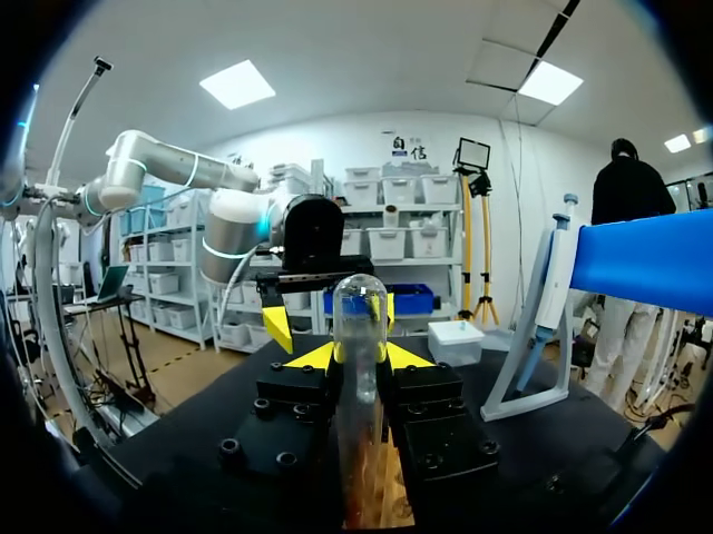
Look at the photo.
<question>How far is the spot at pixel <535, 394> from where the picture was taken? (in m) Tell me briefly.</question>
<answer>Approximately 0.27 metres.</answer>
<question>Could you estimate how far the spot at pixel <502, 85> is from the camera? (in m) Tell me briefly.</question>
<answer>Looks like 1.50 metres.</answer>
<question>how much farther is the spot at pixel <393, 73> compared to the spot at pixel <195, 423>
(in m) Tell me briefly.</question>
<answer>Around 1.42 metres, I think.</answer>
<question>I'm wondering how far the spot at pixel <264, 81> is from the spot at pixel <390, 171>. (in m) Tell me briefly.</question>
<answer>~1.57 metres</answer>
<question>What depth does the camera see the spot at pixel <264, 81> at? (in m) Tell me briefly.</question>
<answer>1.57 metres or so.</answer>
